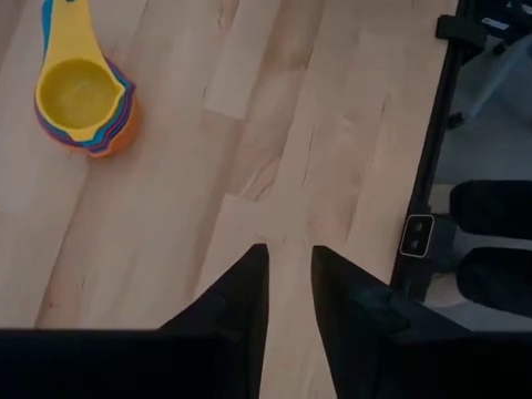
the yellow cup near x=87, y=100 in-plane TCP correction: left by 168 mm, then up by 33 mm
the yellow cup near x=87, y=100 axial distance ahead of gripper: 234 mm
